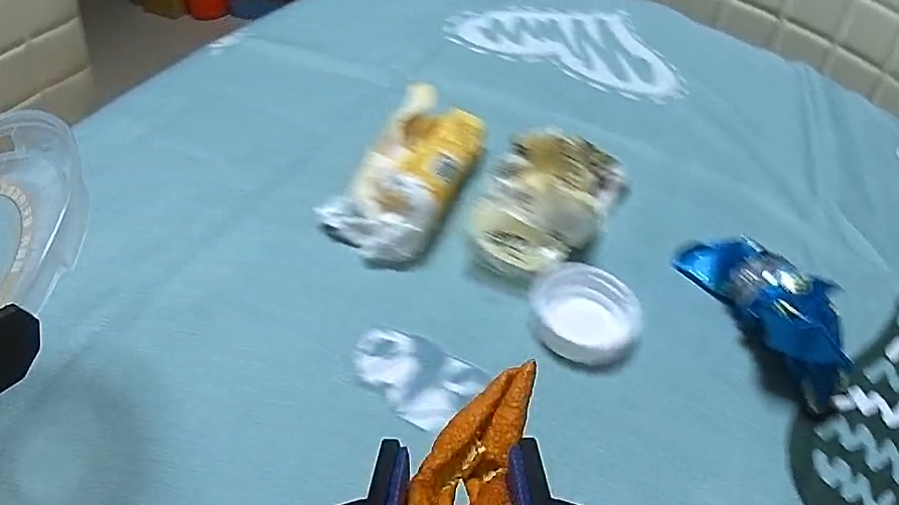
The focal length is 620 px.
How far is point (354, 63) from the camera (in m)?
0.35
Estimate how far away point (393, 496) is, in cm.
10.0
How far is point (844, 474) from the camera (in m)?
0.20
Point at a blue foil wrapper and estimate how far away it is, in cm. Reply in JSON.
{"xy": [786, 308], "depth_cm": 20.5}
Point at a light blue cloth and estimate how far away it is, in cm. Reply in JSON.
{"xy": [187, 412], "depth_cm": 19.2}
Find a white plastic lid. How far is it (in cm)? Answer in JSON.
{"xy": [585, 312], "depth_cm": 23.2}
